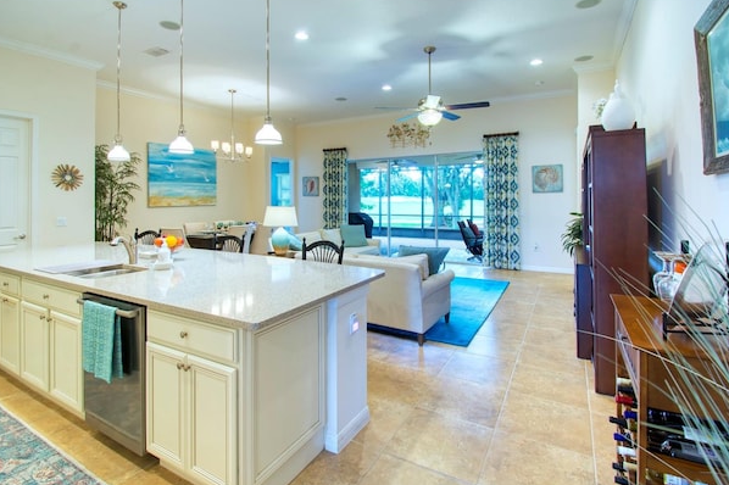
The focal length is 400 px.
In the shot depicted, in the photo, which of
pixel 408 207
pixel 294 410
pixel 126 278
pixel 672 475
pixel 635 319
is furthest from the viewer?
pixel 408 207

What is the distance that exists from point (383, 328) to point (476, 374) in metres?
1.31

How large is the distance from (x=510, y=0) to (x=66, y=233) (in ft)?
20.3

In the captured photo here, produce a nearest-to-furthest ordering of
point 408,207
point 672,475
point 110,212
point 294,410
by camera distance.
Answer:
point 672,475, point 294,410, point 110,212, point 408,207

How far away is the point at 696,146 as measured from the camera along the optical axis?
2.26m

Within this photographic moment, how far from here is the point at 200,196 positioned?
26.9 ft

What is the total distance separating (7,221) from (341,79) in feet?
16.4

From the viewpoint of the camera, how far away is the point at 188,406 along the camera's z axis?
6.00ft

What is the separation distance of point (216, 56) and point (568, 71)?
5266 millimetres

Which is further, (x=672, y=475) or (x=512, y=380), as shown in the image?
(x=512, y=380)

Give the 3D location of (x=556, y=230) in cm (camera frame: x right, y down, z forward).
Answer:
(363, -22, 755)

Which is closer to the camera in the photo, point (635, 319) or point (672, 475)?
point (672, 475)

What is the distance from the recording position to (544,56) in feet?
18.2

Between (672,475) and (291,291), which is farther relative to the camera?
(291,291)

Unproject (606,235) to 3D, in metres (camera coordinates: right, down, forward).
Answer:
(1.67, -0.05, 2.75)

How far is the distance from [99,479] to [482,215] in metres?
7.85

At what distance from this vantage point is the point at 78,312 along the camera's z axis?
2.31 metres

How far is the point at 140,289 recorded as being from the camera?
2.17 m

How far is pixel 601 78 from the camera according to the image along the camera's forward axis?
5.94 m

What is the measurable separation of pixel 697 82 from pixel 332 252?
10.5 feet

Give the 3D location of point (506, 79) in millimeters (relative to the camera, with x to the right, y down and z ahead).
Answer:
(2347, -2695, 6585)

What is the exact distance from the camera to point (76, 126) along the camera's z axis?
5.44 metres

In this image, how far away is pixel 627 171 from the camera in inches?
106
